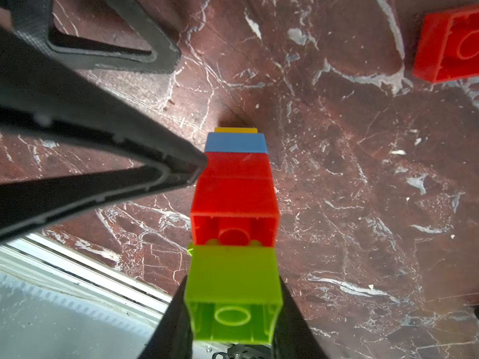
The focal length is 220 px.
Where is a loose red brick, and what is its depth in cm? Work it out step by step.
Position in the image: (467, 41)
Endpoints: (464, 6), (475, 76)
Span in pixels = sqrt((475 - 464)**2 + (76 - 6)**2) = 71 px
Real span ~ 3.6 cm
Distance from the camera = focal length * real span / span in pixels = 220 * 3.6 / 71 = 11.2 cm
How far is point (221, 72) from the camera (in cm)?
15.0
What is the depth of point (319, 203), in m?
0.205
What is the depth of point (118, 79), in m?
0.156
